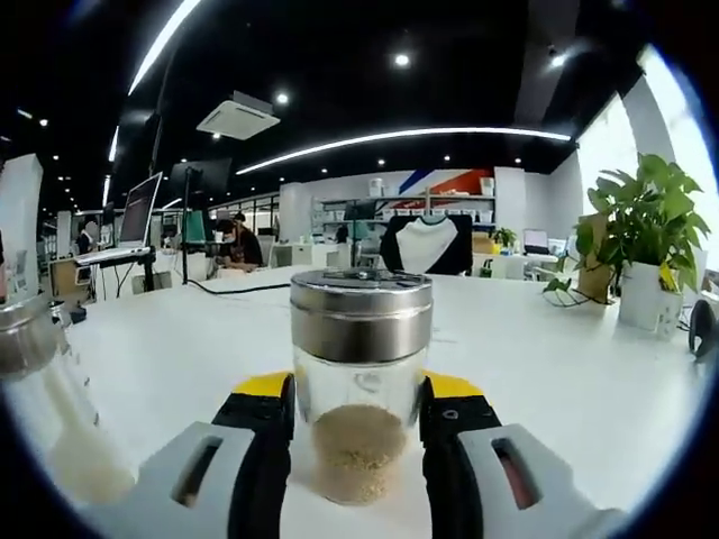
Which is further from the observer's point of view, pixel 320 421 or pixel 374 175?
pixel 374 175

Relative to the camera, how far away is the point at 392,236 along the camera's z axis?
1162 mm

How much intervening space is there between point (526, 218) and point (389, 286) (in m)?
5.14

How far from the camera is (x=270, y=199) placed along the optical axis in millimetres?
5568

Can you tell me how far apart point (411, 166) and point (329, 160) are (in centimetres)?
195.5

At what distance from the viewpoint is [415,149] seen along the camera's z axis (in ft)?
15.15

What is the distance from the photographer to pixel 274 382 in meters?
0.09

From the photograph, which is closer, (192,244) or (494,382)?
(494,382)

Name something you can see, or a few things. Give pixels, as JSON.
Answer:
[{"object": "potted plant", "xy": [640, 241]}]

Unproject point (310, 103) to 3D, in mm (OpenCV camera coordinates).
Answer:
(-703, -2507, 2922)

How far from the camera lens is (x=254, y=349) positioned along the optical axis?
270 mm

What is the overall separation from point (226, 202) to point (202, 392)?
660.0cm

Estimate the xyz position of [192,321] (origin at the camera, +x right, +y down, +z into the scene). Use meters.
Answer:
(-0.288, 0.093, 0.337)

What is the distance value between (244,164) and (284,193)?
52.12 inches

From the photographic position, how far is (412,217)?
113.6cm

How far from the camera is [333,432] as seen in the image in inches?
3.16

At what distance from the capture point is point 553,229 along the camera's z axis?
354.4cm

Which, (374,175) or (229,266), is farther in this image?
(374,175)
